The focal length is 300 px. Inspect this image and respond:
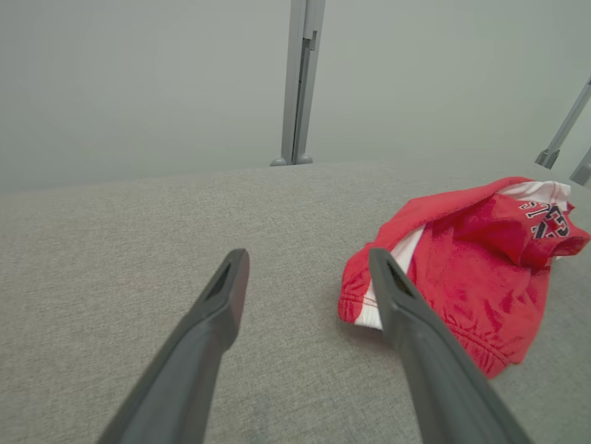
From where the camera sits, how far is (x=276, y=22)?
0.571m

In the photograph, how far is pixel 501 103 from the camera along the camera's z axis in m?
0.853

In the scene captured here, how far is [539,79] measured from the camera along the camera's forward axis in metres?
0.837

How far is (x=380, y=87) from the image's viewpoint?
722 millimetres

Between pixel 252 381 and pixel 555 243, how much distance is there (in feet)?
0.875

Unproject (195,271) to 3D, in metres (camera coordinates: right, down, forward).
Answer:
(-0.079, 0.039, 0.244)

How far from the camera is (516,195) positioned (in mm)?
289

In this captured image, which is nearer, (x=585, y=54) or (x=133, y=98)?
(x=133, y=98)

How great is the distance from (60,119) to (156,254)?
1.483ft

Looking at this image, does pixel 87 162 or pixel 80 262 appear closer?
pixel 80 262

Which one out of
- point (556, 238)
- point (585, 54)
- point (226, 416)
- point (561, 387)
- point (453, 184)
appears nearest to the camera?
point (226, 416)

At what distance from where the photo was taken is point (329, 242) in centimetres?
28.7

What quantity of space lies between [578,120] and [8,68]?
1494 millimetres

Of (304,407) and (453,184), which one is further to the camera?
(453,184)

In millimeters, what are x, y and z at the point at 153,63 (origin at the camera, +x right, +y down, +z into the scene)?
(-244, -274, 541)

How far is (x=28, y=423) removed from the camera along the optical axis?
151 millimetres

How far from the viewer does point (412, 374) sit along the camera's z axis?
0.222ft

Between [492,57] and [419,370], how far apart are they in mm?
964

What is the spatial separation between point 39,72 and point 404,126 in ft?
2.516

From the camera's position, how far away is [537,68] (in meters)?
0.812

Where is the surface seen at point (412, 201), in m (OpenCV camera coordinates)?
(0.110, -0.019, 0.278)

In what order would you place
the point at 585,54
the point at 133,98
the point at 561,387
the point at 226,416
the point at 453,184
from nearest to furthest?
the point at 226,416
the point at 561,387
the point at 453,184
the point at 133,98
the point at 585,54

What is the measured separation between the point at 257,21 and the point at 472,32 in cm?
52.6
